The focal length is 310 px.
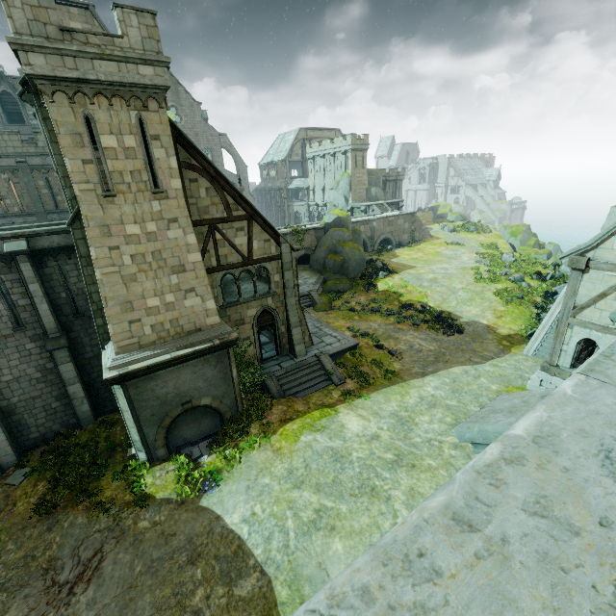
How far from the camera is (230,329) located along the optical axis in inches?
562

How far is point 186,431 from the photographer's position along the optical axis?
14.8 metres

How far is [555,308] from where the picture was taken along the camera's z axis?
2103cm

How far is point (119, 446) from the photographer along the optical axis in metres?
14.6

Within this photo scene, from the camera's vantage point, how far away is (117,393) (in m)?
12.4

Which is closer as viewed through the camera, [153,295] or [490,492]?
[490,492]

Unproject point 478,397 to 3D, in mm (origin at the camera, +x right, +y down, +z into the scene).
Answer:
(9404, 4901, 16953)

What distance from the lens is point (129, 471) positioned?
43.9ft

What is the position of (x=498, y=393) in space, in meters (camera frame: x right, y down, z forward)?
(10.59, 4.74, 17.16)

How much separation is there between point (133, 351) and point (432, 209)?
70.9m

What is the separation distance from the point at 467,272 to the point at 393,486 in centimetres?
2786

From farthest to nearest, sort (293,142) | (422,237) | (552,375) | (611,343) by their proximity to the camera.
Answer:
(293,142) > (422,237) > (552,375) > (611,343)

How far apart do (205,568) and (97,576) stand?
3.58 m

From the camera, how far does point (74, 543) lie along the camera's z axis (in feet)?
36.4

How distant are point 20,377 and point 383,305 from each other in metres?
26.0

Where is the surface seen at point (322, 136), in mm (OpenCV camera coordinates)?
(3257, -37513, 67250)

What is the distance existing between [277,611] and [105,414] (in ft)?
43.1

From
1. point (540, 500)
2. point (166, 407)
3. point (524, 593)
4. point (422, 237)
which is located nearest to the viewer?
point (524, 593)

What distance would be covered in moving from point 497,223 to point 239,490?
85955 mm

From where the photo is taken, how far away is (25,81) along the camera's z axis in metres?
10.1

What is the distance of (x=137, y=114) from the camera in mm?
10719

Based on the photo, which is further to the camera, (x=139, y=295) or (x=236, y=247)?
(x=236, y=247)

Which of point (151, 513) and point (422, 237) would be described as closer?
point (151, 513)
